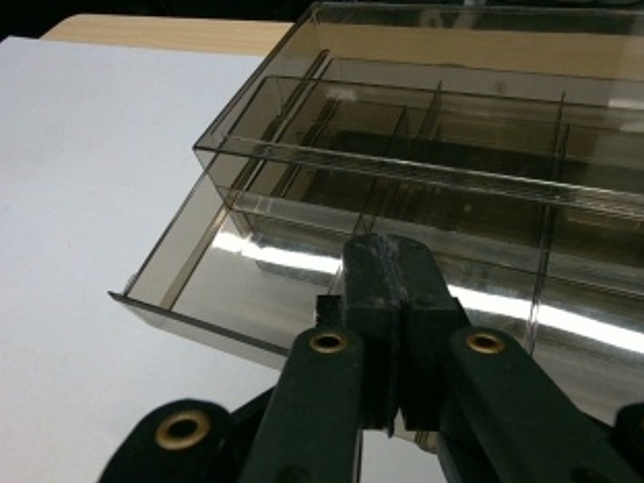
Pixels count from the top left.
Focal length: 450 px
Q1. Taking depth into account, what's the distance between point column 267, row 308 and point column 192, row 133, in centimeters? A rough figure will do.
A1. 19

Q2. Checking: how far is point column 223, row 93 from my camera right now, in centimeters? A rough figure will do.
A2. 42

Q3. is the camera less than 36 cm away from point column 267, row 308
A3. Yes.

